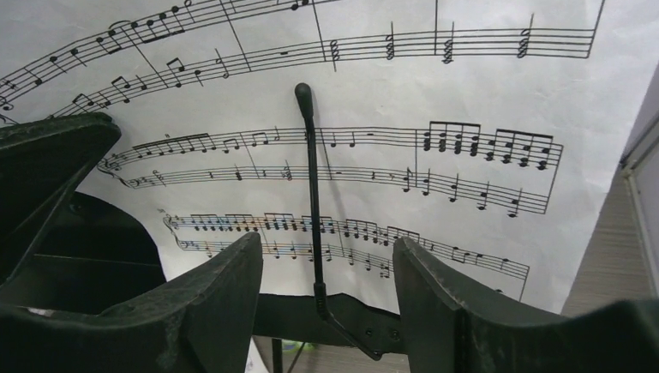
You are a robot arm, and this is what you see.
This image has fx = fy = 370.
Operator: Tell me how far into the scene the spot at pixel (634, 24) sits, measured from the camera. Report lengths in cm. Answer in a sentence.
Robot: It's about 8.9 cm away.
Operator: Tell me how far into the scene the spot at pixel (219, 365) sits, measured from the camera. Report lengths in cm. Answer in a sentence.
Robot: It's about 9.0 cm away.
Operator: Tell me how far into the scene the spot at pixel (542, 65) sits, measured from the camera. Report lengths in cm. Answer in a sentence.
Robot: It's about 10.2 cm away.
